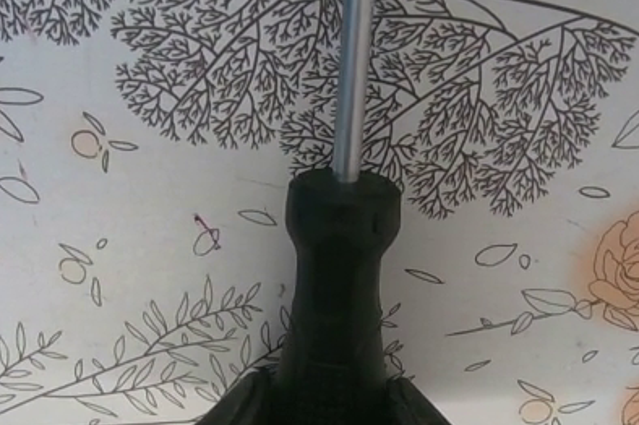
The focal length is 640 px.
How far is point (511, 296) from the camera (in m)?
0.14
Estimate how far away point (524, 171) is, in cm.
12.3
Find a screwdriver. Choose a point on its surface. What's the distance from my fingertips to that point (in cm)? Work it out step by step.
Where the fingertips would meet: at (326, 391), depth: about 14.9 cm
Screwdriver: at (328, 420), depth: about 13.1 cm
Forward = object depth - fingertip depth = 13.1 - 14.9 = -1.8 cm
Right of the fingertips: about 0.1 cm
Down from the fingertips: about 0.4 cm
Distance = sqrt(forward^2 + right^2 + down^2) = sqrt((-1.8)^2 + 0.1^2 + 0.4^2) = 1.8 cm
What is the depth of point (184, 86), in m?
0.12
